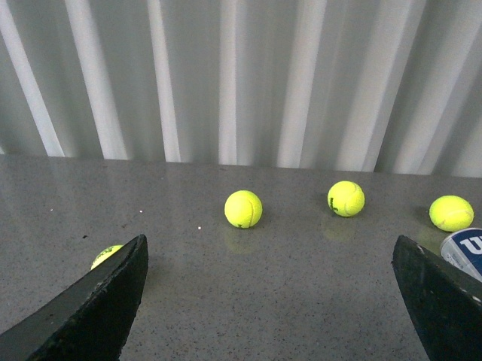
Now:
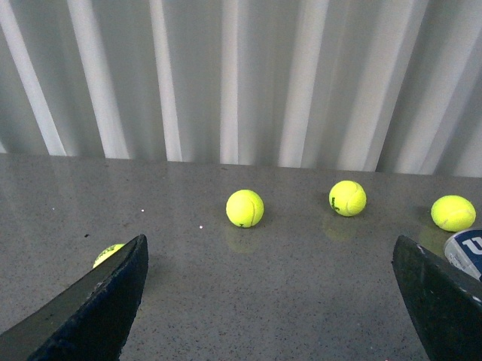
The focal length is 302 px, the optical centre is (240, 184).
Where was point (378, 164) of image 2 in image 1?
[376, 164]
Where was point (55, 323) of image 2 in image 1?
on the gripper
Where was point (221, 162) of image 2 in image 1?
[220, 162]
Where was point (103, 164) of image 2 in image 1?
[101, 165]
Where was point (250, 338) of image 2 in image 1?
[248, 338]
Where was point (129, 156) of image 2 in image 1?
[127, 157]
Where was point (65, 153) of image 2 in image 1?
[63, 154]
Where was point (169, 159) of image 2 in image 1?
[167, 160]
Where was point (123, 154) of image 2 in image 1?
[121, 155]
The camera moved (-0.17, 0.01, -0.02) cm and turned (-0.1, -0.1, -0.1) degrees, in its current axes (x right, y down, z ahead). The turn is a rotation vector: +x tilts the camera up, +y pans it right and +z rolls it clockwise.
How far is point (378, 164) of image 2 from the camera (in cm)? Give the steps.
Match in image 1: (376, 164)
Lens distortion: small
With the camera's turn undone = (376, 164) rotated by (0.1, 0.1, 0.1) degrees = (377, 164)
Shift in x = 377 - 378 = -1 px, too small to triangulate
Estimated depth ≈ 76.9 cm
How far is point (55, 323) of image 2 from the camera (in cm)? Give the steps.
Match in image 1: it moves with the camera, so can't triangulate
Estimated depth ≈ 6.2 cm
